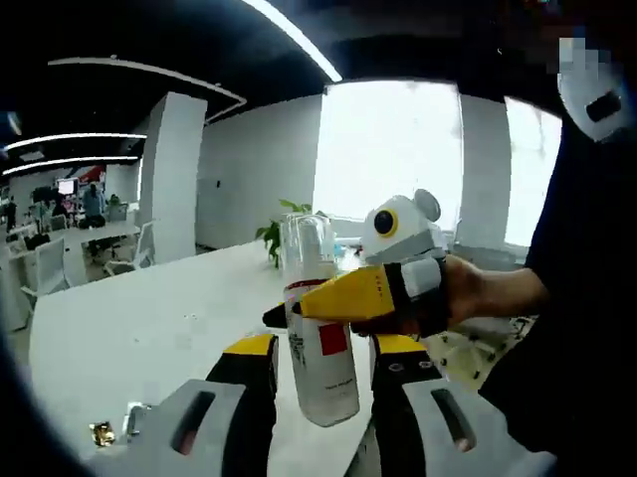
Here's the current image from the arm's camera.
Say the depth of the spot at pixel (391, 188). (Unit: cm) 227.3 cm
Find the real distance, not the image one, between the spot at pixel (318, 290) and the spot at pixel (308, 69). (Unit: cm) 308.8 cm
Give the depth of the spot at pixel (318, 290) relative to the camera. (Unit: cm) 8.0 cm
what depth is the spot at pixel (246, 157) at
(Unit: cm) 290.7 cm
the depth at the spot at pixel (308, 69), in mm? 2142 mm
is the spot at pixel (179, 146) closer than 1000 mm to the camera No
